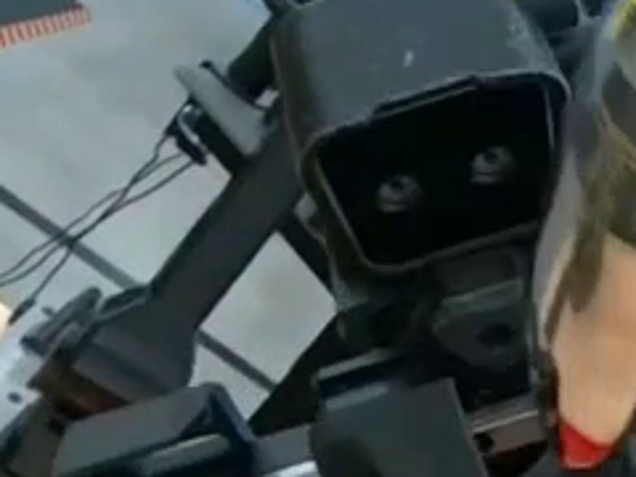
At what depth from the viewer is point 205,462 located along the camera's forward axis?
7.03 inches

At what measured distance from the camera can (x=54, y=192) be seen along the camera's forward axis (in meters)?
2.56

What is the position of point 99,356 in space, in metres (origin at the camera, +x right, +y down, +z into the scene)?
(-0.135, 0.077, 0.588)

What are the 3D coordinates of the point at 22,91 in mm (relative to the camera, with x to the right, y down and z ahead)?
(-842, -422, 2883)

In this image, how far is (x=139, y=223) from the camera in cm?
269.8

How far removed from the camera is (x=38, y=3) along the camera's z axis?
3.41m

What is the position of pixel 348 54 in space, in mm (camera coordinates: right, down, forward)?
(6, -32, 160)

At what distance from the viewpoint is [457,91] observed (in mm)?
147

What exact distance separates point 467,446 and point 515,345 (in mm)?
25

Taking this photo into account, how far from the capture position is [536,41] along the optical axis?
0.494 ft

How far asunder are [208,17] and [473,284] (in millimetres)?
4401

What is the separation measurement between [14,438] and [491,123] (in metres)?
0.55

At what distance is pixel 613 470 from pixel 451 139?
78 mm

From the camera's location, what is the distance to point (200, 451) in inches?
6.99

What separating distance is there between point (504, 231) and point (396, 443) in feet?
0.16

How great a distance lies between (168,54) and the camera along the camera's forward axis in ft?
12.40

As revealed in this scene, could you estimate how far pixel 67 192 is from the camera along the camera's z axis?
8.498ft

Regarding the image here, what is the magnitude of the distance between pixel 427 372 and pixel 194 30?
4.16 meters
